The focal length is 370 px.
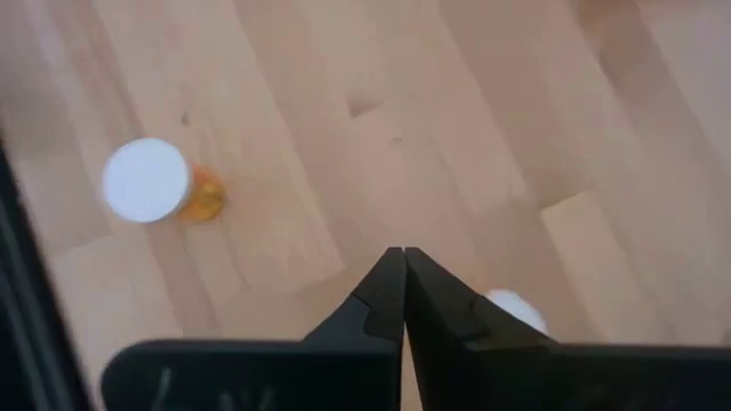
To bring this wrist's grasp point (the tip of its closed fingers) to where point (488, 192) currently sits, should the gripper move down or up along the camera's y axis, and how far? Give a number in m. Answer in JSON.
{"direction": "up", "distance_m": 0.027}

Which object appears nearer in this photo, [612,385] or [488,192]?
[612,385]

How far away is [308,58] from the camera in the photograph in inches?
10.78

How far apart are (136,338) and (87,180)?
11.7 centimetres

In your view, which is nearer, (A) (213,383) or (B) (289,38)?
(A) (213,383)

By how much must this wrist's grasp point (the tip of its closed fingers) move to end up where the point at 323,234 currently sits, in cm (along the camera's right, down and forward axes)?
(-3.9, 0.2, 15.0)

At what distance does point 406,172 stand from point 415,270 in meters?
0.183

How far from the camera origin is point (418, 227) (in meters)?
0.261

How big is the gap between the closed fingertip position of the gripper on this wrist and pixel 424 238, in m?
0.154

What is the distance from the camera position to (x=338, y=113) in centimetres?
26.9

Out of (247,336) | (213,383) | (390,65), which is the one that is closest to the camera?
(213,383)

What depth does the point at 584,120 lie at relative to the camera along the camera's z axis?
271 mm

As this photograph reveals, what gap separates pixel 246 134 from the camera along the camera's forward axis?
26.7 cm

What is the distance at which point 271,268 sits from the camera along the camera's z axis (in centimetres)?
25.7

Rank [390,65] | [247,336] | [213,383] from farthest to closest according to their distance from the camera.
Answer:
1. [390,65]
2. [247,336]
3. [213,383]

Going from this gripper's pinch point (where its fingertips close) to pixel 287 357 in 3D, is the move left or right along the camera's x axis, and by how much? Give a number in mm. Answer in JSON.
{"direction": "left", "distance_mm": 18}

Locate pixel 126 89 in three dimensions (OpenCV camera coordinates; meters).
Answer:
(-0.176, -0.085, 0.271)

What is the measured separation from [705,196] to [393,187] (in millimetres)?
226

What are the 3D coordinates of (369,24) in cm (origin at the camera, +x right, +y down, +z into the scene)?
(0.3, -13.5, 27.7)

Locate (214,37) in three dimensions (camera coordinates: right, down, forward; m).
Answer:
(-0.113, -0.125, 0.275)

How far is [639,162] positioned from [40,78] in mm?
445

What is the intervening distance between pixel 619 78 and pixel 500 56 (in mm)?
91

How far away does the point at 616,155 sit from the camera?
26.8cm

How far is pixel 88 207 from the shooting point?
26.2 cm

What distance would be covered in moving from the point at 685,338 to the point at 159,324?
14.32 inches

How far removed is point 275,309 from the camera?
254mm

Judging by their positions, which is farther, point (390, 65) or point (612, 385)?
point (390, 65)
